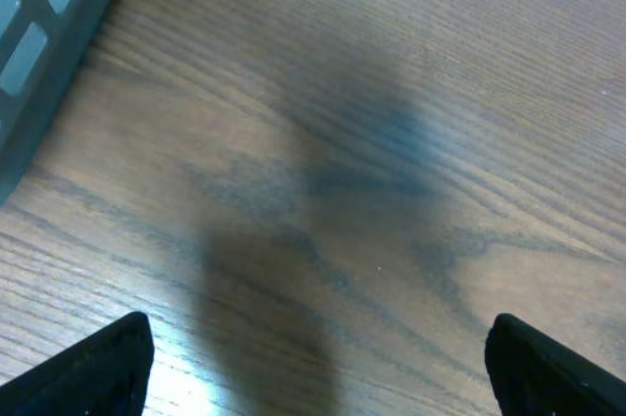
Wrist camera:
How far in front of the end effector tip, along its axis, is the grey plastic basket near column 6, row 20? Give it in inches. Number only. 2.8
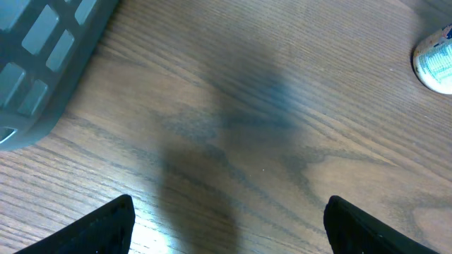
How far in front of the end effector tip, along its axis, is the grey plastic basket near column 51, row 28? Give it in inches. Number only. 2.9
